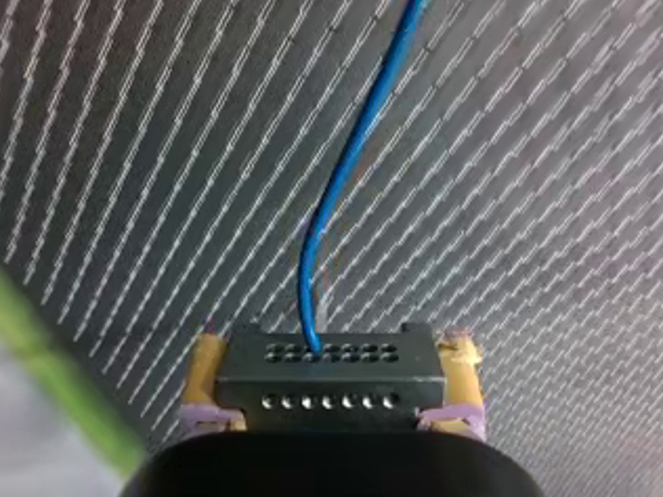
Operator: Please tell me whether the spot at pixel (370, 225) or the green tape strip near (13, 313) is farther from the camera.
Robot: the green tape strip near (13, 313)
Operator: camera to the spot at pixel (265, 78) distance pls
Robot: 29.9 cm
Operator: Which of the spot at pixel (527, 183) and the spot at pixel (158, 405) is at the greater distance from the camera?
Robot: the spot at pixel (158, 405)
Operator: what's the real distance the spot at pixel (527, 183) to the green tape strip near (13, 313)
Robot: 33.5 cm
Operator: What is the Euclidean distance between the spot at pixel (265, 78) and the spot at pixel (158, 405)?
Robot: 30.5 cm
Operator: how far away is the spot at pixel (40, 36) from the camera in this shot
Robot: 28.9 cm
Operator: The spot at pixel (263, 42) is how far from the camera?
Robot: 28.7 cm
